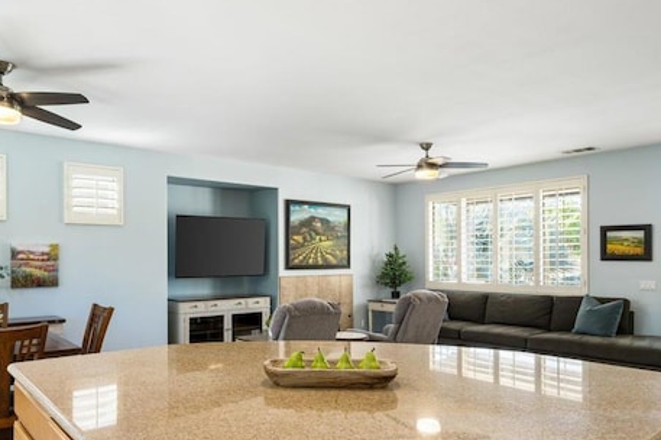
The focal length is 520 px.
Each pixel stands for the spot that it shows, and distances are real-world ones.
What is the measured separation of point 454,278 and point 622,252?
88.6 inches

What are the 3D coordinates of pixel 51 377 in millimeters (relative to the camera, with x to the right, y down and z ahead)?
(-1024, 575, 1777)

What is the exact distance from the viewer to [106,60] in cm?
324

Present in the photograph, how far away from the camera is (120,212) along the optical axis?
5.52m

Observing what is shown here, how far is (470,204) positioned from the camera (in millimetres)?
7780

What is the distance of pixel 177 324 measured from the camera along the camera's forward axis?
236 inches

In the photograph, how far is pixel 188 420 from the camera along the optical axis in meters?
1.34

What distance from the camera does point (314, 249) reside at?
7523 millimetres

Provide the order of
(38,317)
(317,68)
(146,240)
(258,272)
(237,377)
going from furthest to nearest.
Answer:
(258,272) > (146,240) > (38,317) > (317,68) > (237,377)

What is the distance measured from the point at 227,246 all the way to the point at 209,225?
1.28 ft

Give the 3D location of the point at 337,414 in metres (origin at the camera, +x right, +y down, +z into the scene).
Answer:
(0.02, 0.55, 1.43)

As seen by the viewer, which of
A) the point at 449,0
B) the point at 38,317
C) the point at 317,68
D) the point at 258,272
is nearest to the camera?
the point at 449,0

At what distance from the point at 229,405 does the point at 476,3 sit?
7.49 ft

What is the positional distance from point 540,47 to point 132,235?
4.33 m

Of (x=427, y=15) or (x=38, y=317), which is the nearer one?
(x=427, y=15)

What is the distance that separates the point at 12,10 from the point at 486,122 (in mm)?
3884

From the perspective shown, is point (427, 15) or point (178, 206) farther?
point (178, 206)

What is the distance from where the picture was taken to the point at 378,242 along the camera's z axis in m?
8.48

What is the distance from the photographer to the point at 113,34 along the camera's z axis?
2.88 meters

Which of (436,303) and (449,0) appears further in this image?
(436,303)

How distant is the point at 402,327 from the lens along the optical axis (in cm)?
461

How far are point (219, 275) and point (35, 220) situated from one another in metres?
2.37

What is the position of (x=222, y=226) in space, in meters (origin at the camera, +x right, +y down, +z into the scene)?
(-1.42, 0.09, 6.63)
